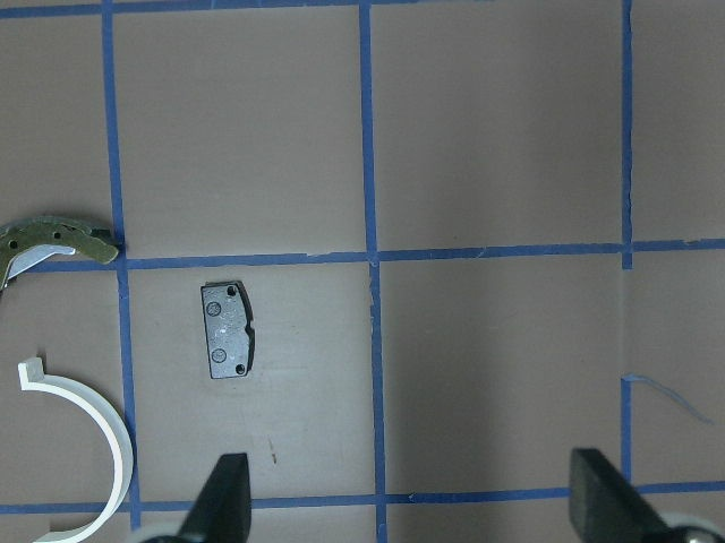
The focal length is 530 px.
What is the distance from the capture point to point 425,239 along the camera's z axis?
0.500 metres

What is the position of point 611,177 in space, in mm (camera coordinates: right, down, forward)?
(232, -92, 497)

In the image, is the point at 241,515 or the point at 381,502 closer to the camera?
the point at 241,515

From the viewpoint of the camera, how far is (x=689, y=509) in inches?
20.38

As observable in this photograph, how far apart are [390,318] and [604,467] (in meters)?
0.375

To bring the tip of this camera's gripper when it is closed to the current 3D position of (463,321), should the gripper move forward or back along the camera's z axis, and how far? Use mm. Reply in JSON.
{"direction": "forward", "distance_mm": 345}

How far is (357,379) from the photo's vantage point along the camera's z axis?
1.669 ft

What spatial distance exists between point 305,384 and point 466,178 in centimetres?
25.1

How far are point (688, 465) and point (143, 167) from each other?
60.2 centimetres

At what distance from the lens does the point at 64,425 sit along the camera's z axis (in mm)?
510

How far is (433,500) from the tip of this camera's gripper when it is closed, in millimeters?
396

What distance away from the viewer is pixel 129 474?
1.650ft

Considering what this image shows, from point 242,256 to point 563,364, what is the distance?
32.6cm

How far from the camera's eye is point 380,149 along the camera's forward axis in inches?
19.49

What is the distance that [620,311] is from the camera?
50.5 centimetres

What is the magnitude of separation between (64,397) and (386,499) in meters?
0.329

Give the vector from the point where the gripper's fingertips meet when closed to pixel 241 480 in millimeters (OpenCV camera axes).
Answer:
(-45, -3, -23)

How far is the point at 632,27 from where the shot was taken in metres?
0.488

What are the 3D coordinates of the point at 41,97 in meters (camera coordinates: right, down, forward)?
(-0.304, -0.165, 0.491)

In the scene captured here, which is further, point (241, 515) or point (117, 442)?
point (117, 442)

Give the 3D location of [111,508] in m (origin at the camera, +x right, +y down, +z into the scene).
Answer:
(-0.237, 0.220, 0.489)

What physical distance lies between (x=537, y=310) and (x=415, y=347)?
4.84 inches

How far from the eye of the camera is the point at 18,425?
0.510 meters

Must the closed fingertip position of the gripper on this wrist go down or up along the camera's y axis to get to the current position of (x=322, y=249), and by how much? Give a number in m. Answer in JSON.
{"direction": "up", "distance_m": 0.081}
